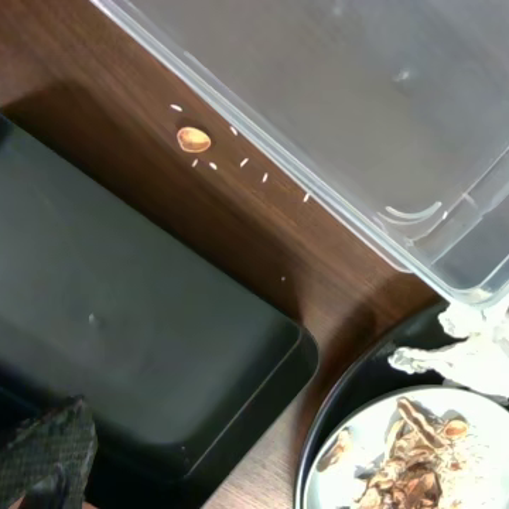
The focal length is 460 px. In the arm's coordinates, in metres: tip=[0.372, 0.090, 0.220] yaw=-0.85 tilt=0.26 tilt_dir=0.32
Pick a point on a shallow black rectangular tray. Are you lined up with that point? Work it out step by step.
Shallow black rectangular tray: pixel (44, 303)
Going straight down, the gripper lands at: (286, 232)
Gap right in the image ≈ -0.166 m
Gap up in the image ≈ -0.048 m
Image right, in the arm's axes = (cos(yaw), sin(yaw)) = (cos(-0.85), sin(-0.85)) = (0.660, -0.751)
Image up, in the arm's axes = (-sin(yaw), cos(yaw)) = (0.751, 0.660)
Move = gap right × image right + gap up × image up = -0.166 × (0.660, -0.751) + (-0.048) × (0.751, 0.660) = (-0.146, 0.093) m
Target = tip + move = (0.372, 0.090) + (-0.146, 0.093) = (0.226, 0.183) m
Length of the move = √((-0.146)² + 0.093²) = 0.173 m
Lined up (within 0.02 m)? 0.173 ≥ 0.02, so no
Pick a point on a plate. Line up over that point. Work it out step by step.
Plate: pixel (504, 447)
Going straight down, the gripper lands at: (286, 232)
Gap right in the image ≈ 0.171 m
Gap up in the image ≈ -0.170 m
Image right, in the arm's axes = (cos(yaw), sin(yaw)) = (cos(-0.85), sin(-0.85)) = (0.660, -0.751)
Image up, in the arm's axes = (-sin(yaw), cos(yaw)) = (0.751, 0.660)
Move = gap right × image right + gap up × image up = 0.171 × (0.660, -0.751) + (-0.170) × (0.751, 0.660) = (-0.015, -0.241) m
Target = tip + move = (0.372, 0.090) + (-0.015, -0.241) = (0.357, -0.151) m
Length of the move = √((-0.015)² + (-0.241)²) = 0.241 m
Already lined up (within 0.02 m)? 0.241 ≥ 0.02, so no
